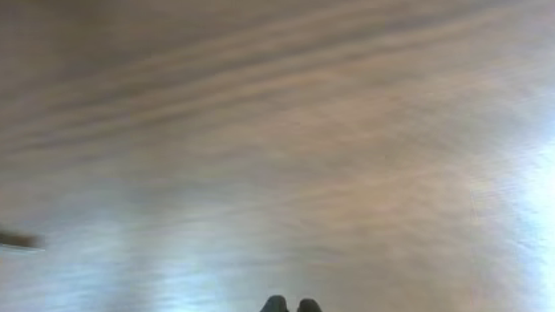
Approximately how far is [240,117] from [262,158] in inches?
1.09

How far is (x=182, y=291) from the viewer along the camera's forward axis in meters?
0.317

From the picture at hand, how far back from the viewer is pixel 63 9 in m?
0.256

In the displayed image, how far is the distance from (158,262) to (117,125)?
103 mm

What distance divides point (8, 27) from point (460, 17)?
0.261 m

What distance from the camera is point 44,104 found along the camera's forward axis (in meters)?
0.285

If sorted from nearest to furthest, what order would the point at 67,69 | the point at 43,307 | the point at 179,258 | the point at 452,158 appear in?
the point at 452,158 < the point at 67,69 < the point at 179,258 < the point at 43,307

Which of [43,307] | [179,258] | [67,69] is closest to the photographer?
[67,69]

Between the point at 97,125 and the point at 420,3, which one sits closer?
the point at 420,3

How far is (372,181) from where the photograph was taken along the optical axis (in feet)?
0.812

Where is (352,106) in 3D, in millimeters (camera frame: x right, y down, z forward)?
(41, -27, 234)

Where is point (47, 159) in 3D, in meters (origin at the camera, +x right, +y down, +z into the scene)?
(-0.158, 0.003, 0.302)

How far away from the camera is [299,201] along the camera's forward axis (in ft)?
0.868

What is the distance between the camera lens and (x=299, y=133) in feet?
0.813

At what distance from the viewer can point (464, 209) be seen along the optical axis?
0.786ft

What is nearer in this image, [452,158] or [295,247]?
[452,158]

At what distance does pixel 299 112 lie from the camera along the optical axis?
24.3cm

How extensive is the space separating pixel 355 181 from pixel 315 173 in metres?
0.024

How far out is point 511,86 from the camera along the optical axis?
0.687 feet

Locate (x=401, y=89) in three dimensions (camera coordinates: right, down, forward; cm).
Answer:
(6.5, -3.5, 22.4)

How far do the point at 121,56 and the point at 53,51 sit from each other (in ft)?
0.151

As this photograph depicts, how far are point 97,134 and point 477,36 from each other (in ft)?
0.760

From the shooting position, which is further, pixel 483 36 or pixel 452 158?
pixel 452 158
